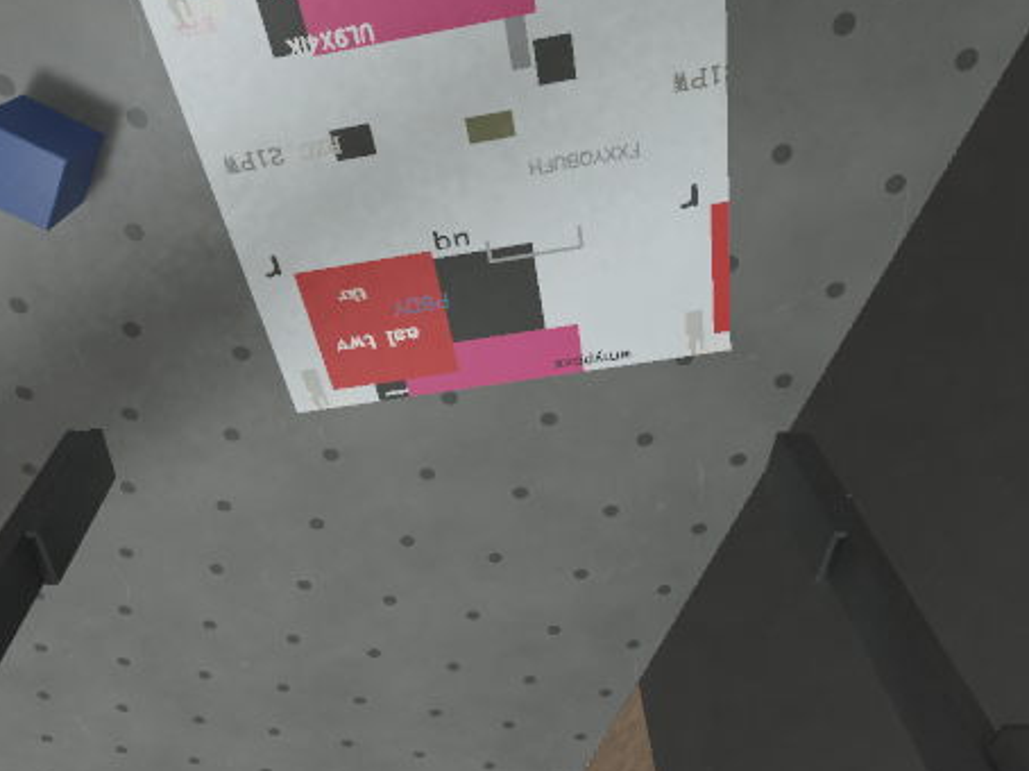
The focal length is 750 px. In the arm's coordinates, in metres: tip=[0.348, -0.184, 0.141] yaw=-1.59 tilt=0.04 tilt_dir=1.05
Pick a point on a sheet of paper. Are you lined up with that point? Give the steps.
Sheet of paper: at (434, 14)
Going straight down, the gripper lands at: (467, 113)
Offset right in the image ~ -0.014 m
Offset up in the image ~ 0.036 m
Image right, in the arm's axes = (cos(yaw), sin(yaw)) = (cos(-1.59), sin(-1.59)) = (-0.019, -1.000)
Image up, in the arm's axes = (-sin(yaw), cos(yaw)) = (1.000, -0.019)
Move = offset right * image right + offset up * image up = -0.014 * (-0.019, -1.000) + 0.036 * (1.000, -0.019) = (0.036, 0.013) m
Goal = tip + move = (0.348, -0.184) + (0.036, 0.013) = (0.384, -0.171) m
Distance to move = sqrt(0.036**2 + 0.013**2) = 0.038 m
Lined up (within 0.02 m)? 0.038 >= 0.02, so no
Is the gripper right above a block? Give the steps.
Block: at (30, 162)
Going straight down, the gripper lands at: (467, 113)
Offset right in the image ~ -0.159 m
Offset up in the image ~ -0.014 m
Image right, in the arm's axes = (cos(yaw), sin(yaw)) = (cos(-1.59), sin(-1.59)) = (-0.019, -1.000)
Image up, in the arm's axes = (-sin(yaw), cos(yaw)) = (1.000, -0.019)
Move = offset right * image right + offset up * image up = -0.159 * (-0.019, -1.000) + (-0.014) * (1.000, -0.019) = (-0.011, 0.159) m
Goal = tip + move = (0.348, -0.184) + (-0.011, 0.159) = (0.337, -0.025) m
Distance to move = sqrt((-0.011)**2 + 0.159**2) = 0.159 m
Lined up (within 0.02 m)? 0.159 >= 0.02, so no
